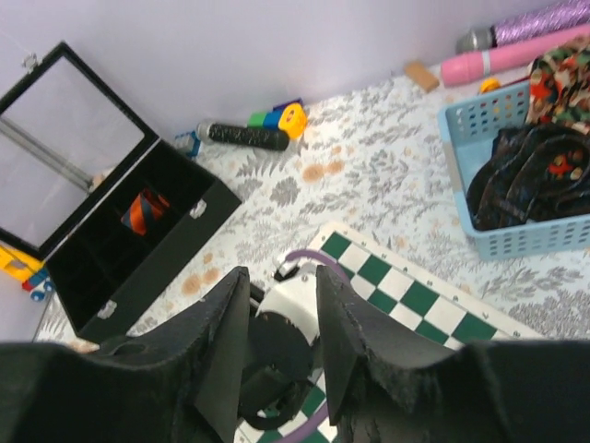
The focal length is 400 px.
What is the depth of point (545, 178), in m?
0.48
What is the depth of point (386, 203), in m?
0.60
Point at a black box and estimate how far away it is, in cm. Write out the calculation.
Position in the image: (59, 131)
Edge pixels: (24, 251), (140, 119)
Span in the image = √((140 − 24)² + (251 − 119)²) = 176 px
Actual span ≈ 34.7 cm
Distance from the camera = focal length × actual span ÷ span in the image = 400 × 34.7 ÷ 176 = 78.9 cm
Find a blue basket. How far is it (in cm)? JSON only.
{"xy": [471, 120], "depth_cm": 54.9}
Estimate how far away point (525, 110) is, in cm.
52.8
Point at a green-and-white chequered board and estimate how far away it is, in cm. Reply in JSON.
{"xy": [419, 300], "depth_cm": 50.5}
